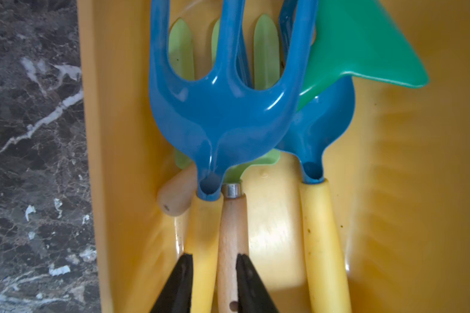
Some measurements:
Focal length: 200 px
- To get to the shallow yellow plastic storage box at 416,162, must the wooden handle at 233,245 move right or left in the picture?
- Right.
- Ignoring left and right, is the wooden handle at 233,245 up or down from the shallow yellow plastic storage box at 416,162 in the picture?
- Down.
